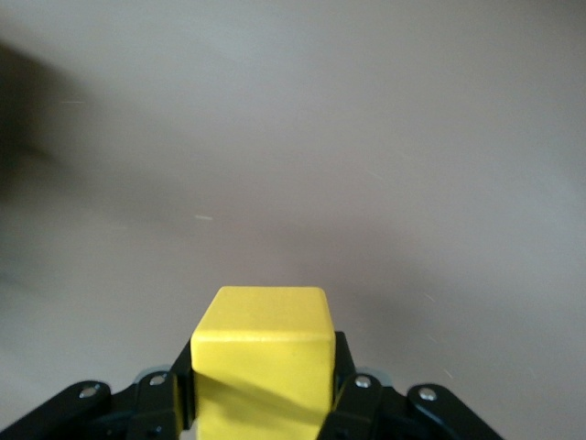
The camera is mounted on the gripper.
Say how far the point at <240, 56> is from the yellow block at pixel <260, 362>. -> 32.2 cm.
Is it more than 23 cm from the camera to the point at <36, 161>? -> Yes.
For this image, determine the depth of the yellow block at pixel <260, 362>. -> 12.9 cm.
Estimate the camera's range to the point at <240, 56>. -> 36.0 cm.
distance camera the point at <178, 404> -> 11.4 cm.
